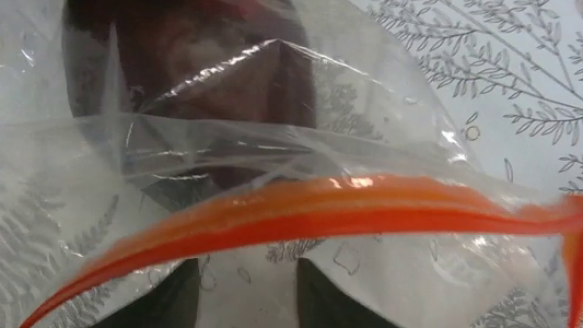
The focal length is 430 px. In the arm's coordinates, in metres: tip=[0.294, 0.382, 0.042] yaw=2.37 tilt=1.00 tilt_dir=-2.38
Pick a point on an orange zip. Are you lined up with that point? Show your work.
Orange zip: pixel (377, 203)
Spot straight below the gripper: (244, 268)
Error right in the image ≈ 0.051 m
Error up in the image ≈ 0.025 m
Image right, in the arm's axes = (cos(yaw), sin(yaw)) = (cos(2.37), sin(2.37)) = (-0.717, 0.697)
Image up, in the arm's axes = (-sin(yaw), cos(yaw)) = (-0.697, -0.717)
Move = error right × image right + error up × image up = 0.051 × (-0.717, 0.697) + 0.025 × (-0.697, -0.717) = (-0.054, 0.018) m
Target = tip + move = (0.294, 0.382) + (-0.054, 0.018) = (0.240, 0.400) m
Length of the move = √((-0.054)² + 0.018²) = 0.057 m
Lined up (within 0.02 m)? 0.057 ≥ 0.02, so no
